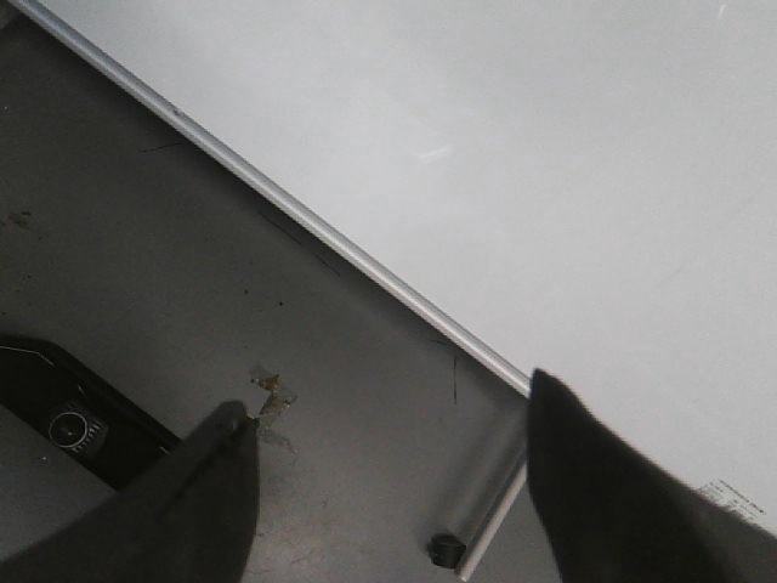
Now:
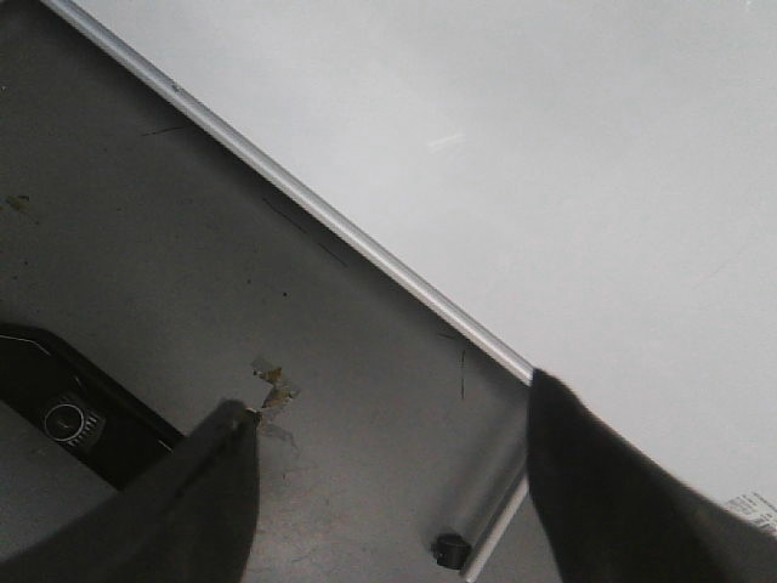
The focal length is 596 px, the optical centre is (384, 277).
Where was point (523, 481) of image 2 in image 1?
[516, 482]
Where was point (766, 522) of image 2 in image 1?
[733, 508]
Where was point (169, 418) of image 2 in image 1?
[169, 426]
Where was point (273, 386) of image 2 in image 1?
[271, 393]
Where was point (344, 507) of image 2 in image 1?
[341, 510]
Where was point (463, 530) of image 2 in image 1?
[457, 530]
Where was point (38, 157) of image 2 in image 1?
[39, 174]
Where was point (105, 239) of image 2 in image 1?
[105, 253]
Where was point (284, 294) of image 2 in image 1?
[280, 303]
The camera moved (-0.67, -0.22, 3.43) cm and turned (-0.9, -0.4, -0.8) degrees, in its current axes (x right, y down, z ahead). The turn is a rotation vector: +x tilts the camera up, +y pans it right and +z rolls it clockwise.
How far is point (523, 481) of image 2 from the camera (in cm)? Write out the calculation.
Match in image 1: (516, 482)
Lens distortion: small
Corrected for the turn = (516, 482) rotated by (0.9, 0.4, 0.8) degrees = (517, 474)
Parallax in y = 474 - 481 = -7 px, too small to triangulate
Depth ≈ 103.3 cm
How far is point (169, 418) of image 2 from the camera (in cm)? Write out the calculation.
Match in image 1: (169, 426)
Lens distortion: small
Corrected for the turn = (169, 426) rotated by (0.9, 0.4, 0.8) degrees = (173, 413)
Parallax in y = 413 - 418 = -5 px, too small to triangulate
Depth ≈ 101.8 cm
